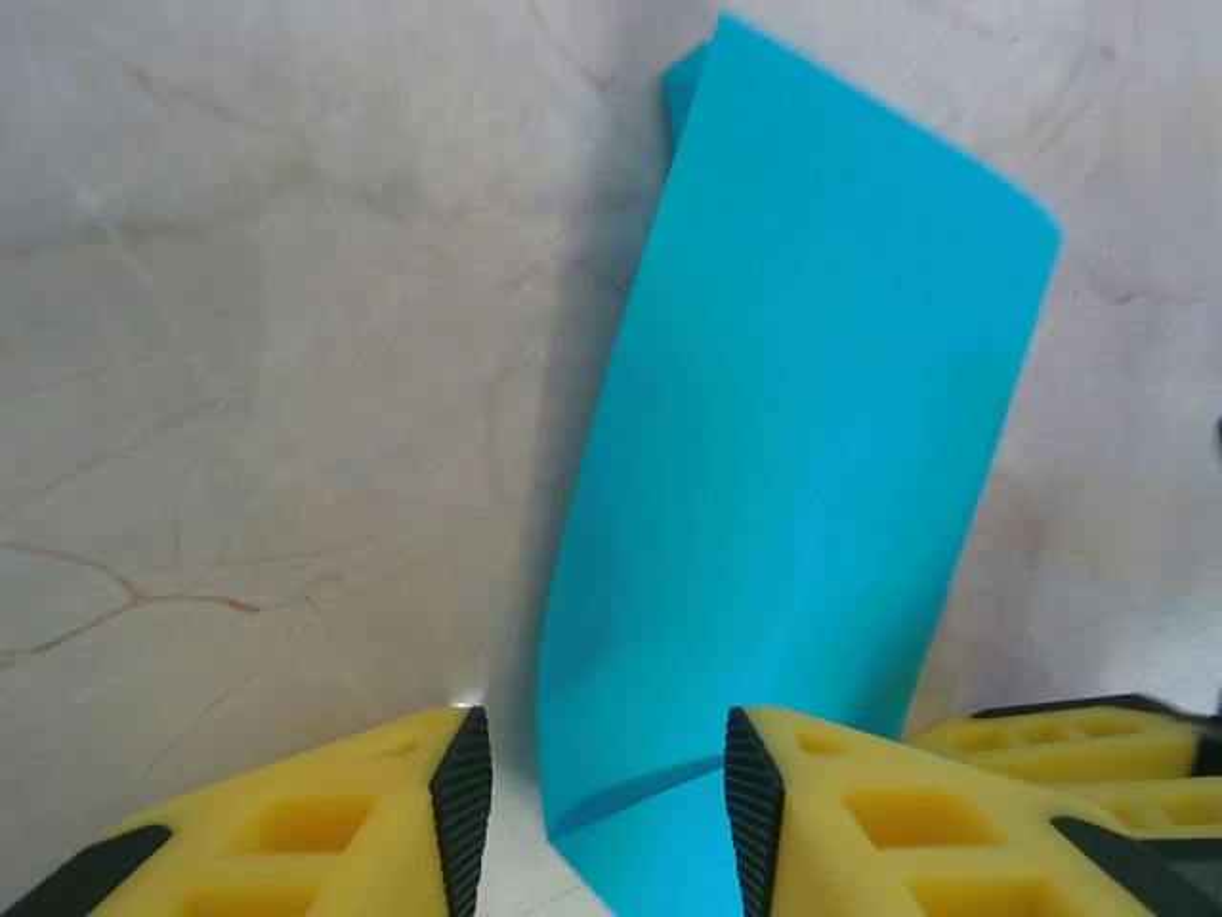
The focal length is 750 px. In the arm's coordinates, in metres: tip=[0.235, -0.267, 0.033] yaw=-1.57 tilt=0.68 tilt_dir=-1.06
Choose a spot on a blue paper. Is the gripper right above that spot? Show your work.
Blue paper: at (837, 291)
Spot straight below the gripper: (551, 705)
Error right in the image ≈ 0.051 m
Error up in the image ≈ 0.058 m
Image right, in the arm's axes = (cos(yaw), sin(yaw)) = (cos(-1.57), sin(-1.57)) = (0.001, -1.000)
Image up, in the arm's axes = (-sin(yaw), cos(yaw)) = (1.000, 0.001)
Move = error right · image right + error up · image up = 0.051 · (0.001, -1.000) + 0.058 · (1.000, 0.001) = (0.058, -0.051) m
Target = tip + move = (0.235, -0.267) + (0.058, -0.051) = (0.293, -0.318) m
Distance to move = √(0.058² + (-0.051)²) = 0.077 m
Lined up (within 0.02 m)? 0.077 ≥ 0.02, so no
